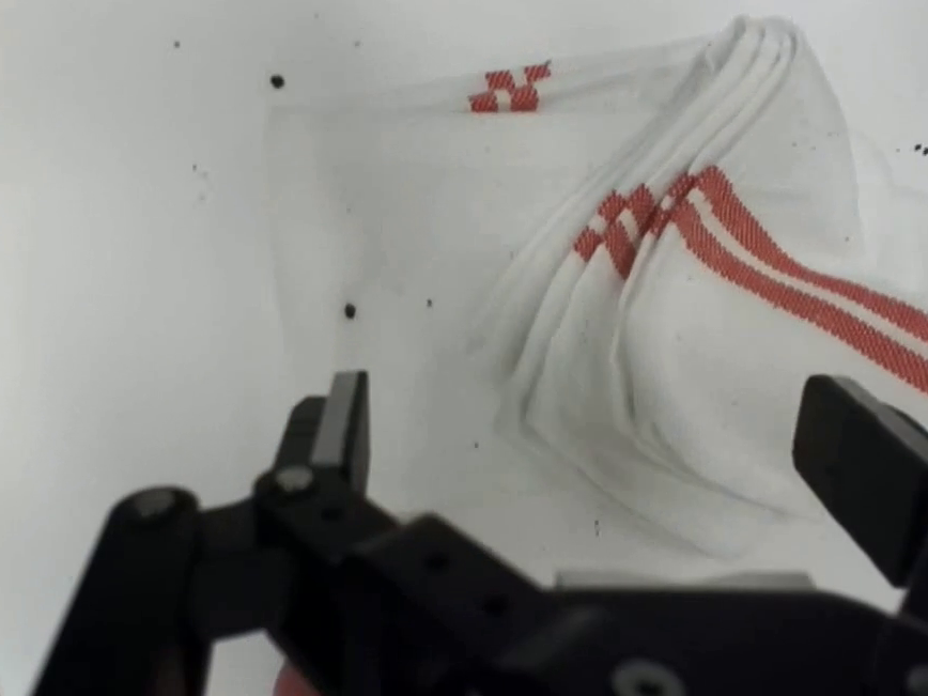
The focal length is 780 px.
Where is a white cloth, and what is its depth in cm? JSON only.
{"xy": [733, 266], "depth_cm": 27.4}
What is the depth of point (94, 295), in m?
0.278
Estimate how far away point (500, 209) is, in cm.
27.8
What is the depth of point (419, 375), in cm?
27.7
